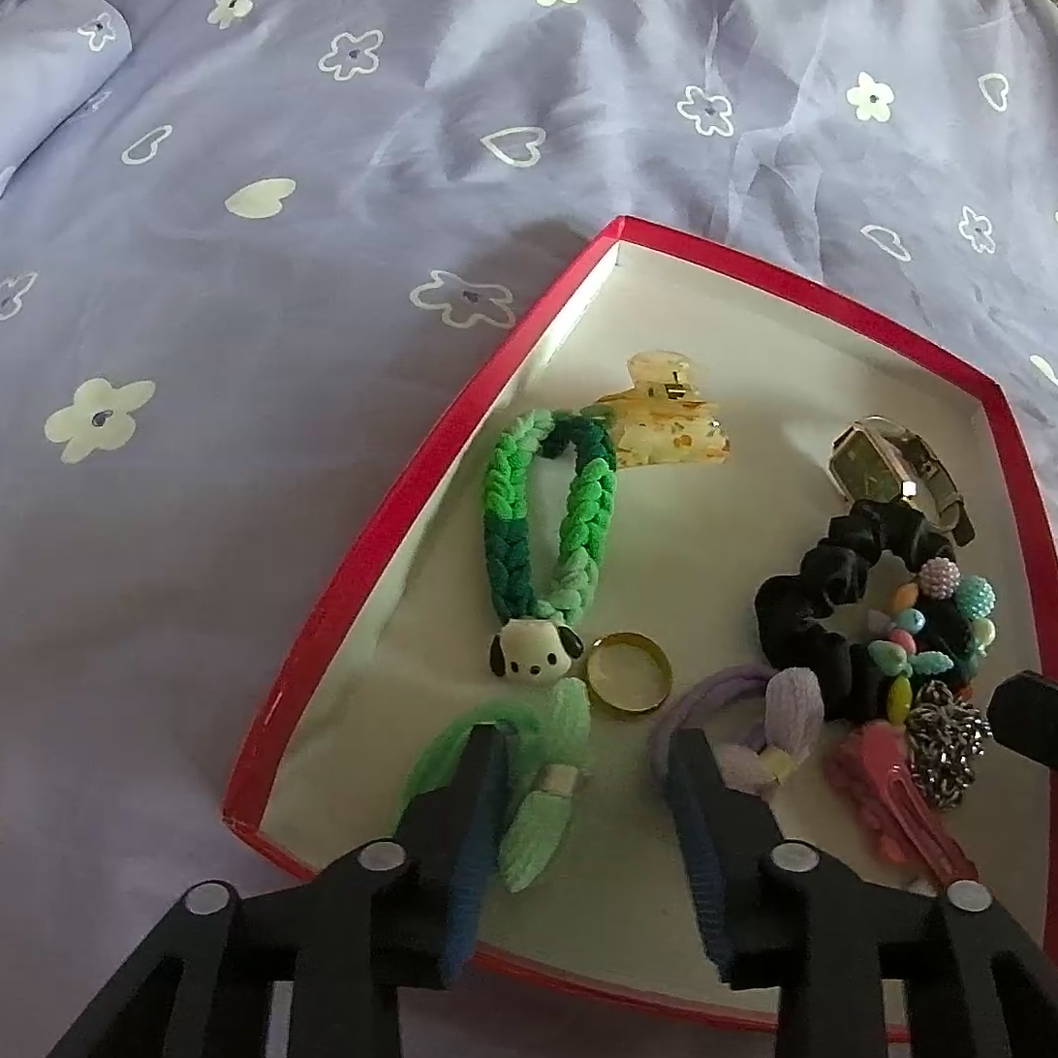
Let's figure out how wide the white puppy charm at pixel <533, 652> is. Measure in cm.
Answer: 1.4 cm
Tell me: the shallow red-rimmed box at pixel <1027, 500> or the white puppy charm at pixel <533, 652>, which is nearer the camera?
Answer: the white puppy charm
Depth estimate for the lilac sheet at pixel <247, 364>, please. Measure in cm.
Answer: 17.1 cm
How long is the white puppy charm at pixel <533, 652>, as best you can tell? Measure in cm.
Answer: 2.1 cm
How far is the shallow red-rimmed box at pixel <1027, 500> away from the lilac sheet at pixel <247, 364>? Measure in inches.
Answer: 12.1 in
